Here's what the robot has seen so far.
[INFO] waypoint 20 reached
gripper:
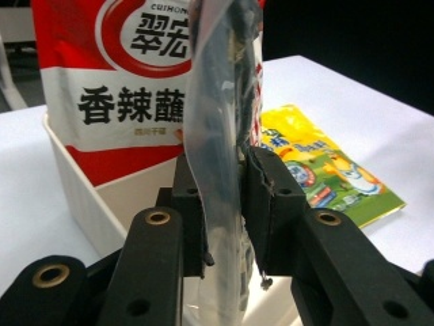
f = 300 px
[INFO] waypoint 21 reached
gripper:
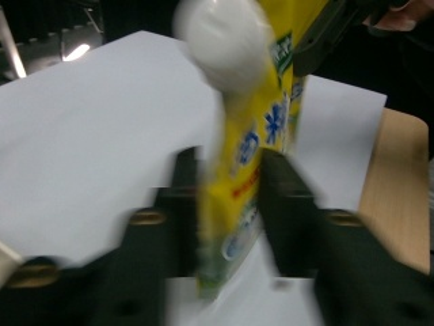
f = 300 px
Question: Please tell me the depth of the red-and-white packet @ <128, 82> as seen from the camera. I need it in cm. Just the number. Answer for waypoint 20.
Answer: 19.6

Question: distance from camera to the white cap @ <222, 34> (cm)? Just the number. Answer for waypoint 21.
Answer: 7.9

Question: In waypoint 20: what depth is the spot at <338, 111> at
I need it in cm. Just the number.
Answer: 51.5

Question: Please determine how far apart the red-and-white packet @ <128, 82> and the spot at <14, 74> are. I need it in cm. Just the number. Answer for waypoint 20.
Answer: 182.1

